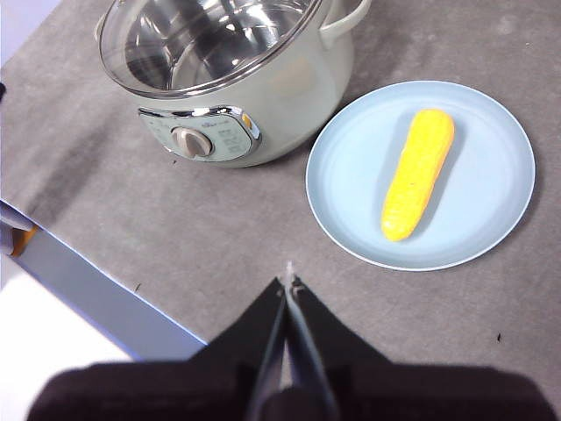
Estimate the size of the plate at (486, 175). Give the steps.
True span ≈ 19.8 cm
Opposite edges: (307, 175), (533, 175)
Span in pixels = 533 - 307 = 226 px
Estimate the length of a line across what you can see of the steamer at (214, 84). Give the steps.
True span ≈ 22.5 cm
Opposite edges: (119, 84), (347, 84)
Span in pixels = 347 - 119 = 228 px
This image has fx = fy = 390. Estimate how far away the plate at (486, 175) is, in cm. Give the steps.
Depth = focal length × true span / span in pixels = 390 × 19.8 / 226 = 34.2 cm
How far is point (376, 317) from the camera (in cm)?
34.1
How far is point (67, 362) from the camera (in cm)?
42.9
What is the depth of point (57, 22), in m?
0.731
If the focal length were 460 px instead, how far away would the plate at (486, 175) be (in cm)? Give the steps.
Depth = focal length × true span / span in pixels = 460 × 19.8 / 226 = 40.3 cm
